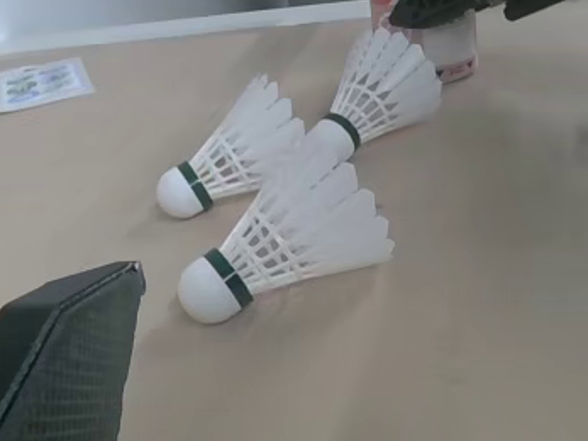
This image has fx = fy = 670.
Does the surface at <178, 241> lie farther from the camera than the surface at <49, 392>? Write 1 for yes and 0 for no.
1
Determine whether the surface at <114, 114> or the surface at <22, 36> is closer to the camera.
surface at <114, 114>
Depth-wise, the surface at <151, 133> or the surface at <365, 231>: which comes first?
surface at <365, 231>
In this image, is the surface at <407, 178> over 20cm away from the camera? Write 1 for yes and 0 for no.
1
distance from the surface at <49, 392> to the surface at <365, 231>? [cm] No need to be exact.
20
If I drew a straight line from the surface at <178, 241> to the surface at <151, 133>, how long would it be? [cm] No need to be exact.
16
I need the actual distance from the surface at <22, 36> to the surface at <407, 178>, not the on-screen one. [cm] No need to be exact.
65
